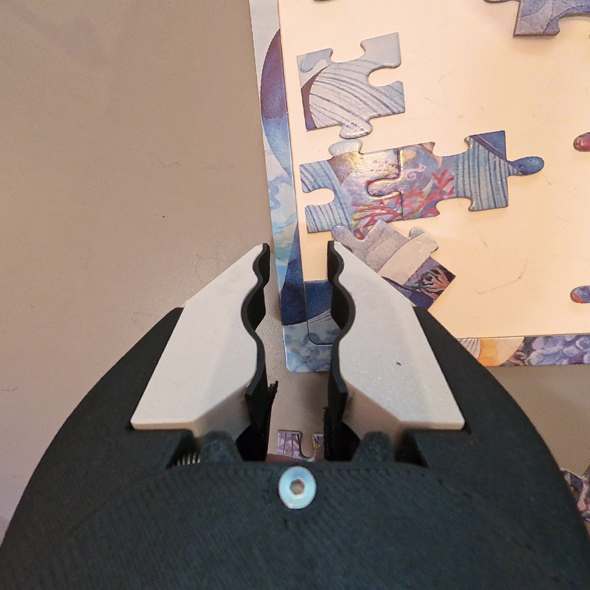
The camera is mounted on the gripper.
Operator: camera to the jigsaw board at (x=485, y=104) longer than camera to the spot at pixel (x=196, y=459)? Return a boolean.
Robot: True
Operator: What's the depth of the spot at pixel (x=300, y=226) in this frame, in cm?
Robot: 15.3cm from the camera.
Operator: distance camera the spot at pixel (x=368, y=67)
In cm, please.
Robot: It's about 13.3cm away.
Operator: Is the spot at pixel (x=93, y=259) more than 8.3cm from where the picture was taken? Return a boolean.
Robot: True
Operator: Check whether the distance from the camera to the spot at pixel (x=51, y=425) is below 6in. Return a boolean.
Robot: False
